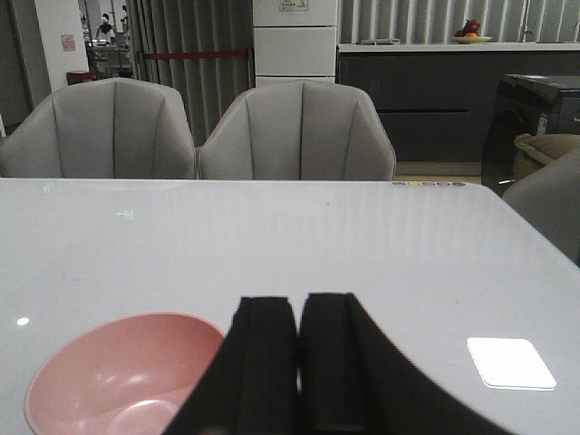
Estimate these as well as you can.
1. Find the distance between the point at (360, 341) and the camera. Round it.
Depth: 0.09m.
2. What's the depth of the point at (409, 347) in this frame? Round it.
I'd say 0.42m.
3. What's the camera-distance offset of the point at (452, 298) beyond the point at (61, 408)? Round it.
Just about 0.18m.
